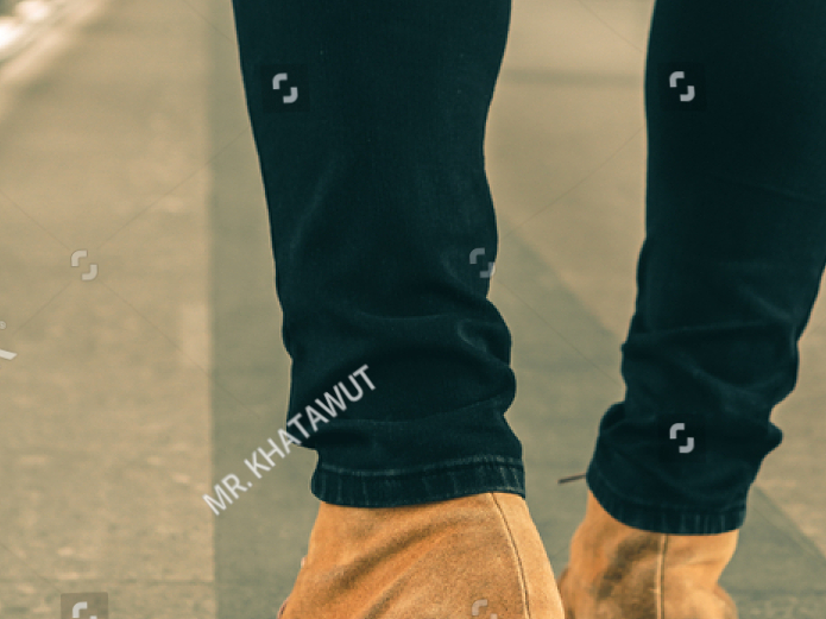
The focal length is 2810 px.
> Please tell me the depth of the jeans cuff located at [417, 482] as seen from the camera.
The depth is 141 cm.
